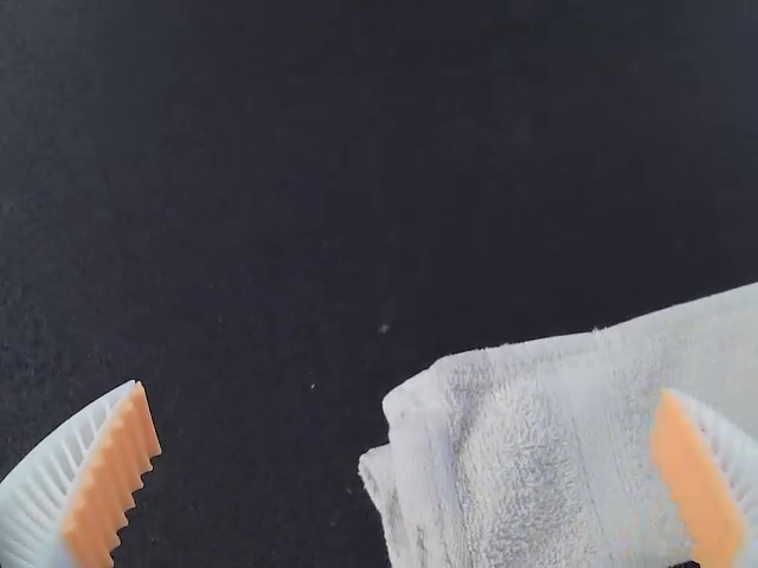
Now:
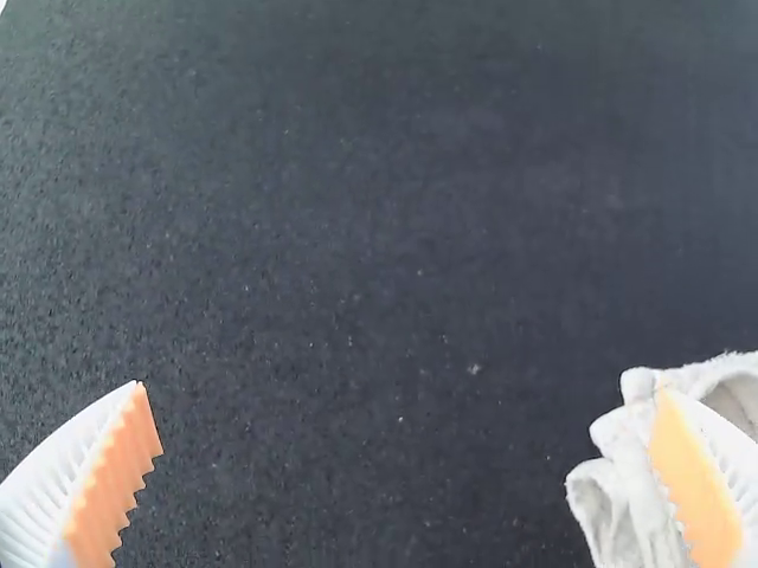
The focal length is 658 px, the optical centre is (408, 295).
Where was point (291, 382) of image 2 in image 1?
[206, 365]
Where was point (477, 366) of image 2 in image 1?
[386, 326]
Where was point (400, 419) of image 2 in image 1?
[315, 391]
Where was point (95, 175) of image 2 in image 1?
[12, 183]
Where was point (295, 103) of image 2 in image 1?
[195, 85]
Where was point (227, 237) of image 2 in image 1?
[136, 227]
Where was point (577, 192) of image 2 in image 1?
[483, 140]
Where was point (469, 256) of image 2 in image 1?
[373, 217]
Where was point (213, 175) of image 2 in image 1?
[120, 167]
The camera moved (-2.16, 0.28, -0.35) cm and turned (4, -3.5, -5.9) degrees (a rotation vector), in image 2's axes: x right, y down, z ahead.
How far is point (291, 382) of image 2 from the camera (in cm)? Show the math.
In image 1: (206, 365)
Lens distortion: too large to triangulate
Estimated depth: about 24.5 cm
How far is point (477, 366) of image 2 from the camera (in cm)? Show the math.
In image 1: (386, 326)
Lens distortion: small
Corrected for the turn = (386, 326) rotated by (-4, 3.5, 5.9) degrees = (421, 372)
Parallax in x = 421 - 477 = -56 px
Pixels from centre = 421 - 408 = 13 px
Depth = (focal length * move right - pixels from centre * move ahead) / parallax = (658 * (-2.16) - 13 * (-0.35)) / (-56) = (-1421.28 - (-4.55)) / (-56) = -1416.73 / (-56) = 25.3 cm
